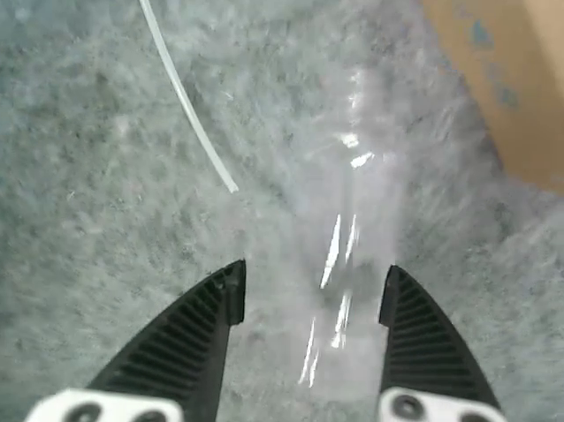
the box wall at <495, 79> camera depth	5.5 inches
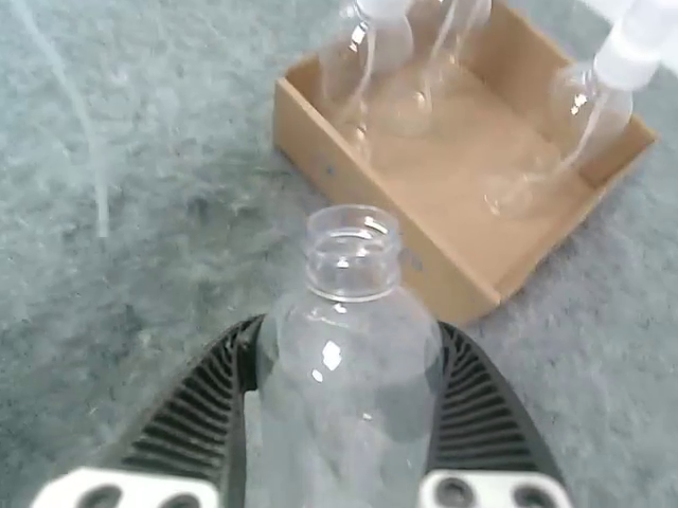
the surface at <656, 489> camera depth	10.2 inches
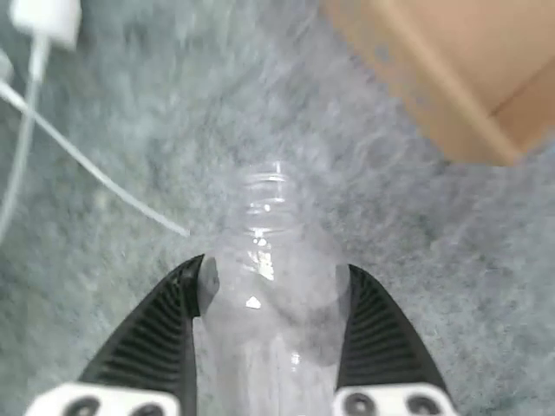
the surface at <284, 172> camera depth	7.8 inches
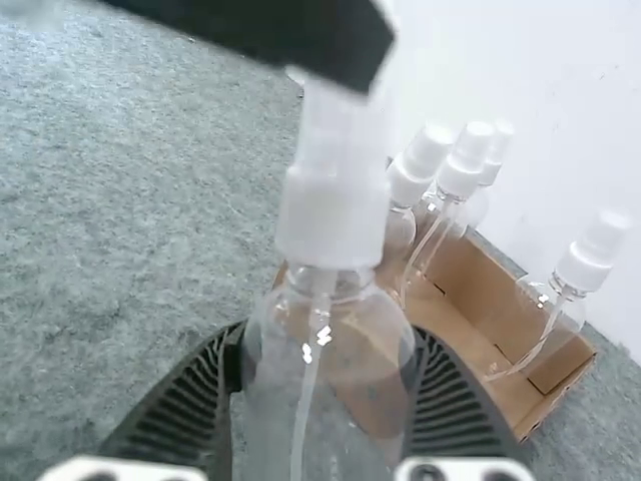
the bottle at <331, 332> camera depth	4.2 inches
